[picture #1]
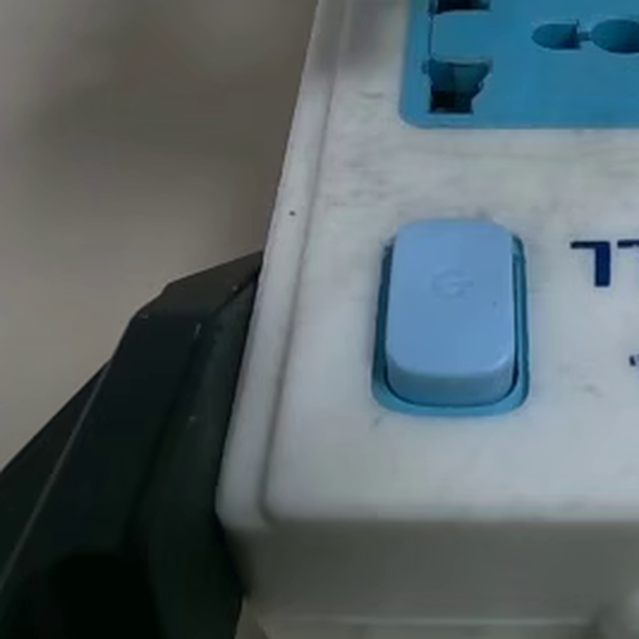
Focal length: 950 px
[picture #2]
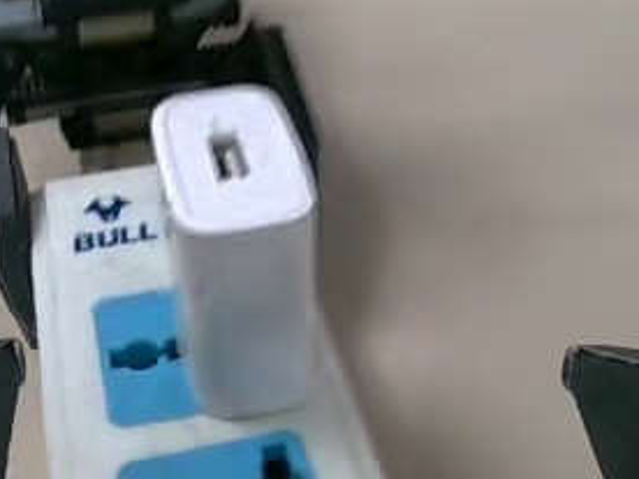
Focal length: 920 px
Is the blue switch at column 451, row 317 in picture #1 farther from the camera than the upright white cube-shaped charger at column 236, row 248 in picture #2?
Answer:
no
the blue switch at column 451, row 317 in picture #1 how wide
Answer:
1.2 centimetres
